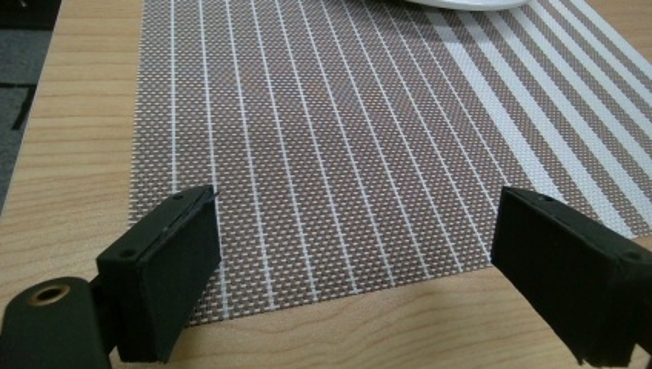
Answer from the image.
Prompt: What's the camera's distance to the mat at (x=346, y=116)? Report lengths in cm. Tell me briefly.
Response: 15 cm or so.

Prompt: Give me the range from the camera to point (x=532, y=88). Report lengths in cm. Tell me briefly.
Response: 18 cm.

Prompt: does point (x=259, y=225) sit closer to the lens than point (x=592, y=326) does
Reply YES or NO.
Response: NO

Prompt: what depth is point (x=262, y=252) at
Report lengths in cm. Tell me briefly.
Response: Maybe 11 cm.

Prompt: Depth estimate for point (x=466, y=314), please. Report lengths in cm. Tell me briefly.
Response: Roughly 11 cm from the viewpoint.

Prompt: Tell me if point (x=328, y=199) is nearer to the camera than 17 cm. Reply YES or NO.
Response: YES

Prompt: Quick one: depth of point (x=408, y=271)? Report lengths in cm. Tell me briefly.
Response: Looks like 11 cm.

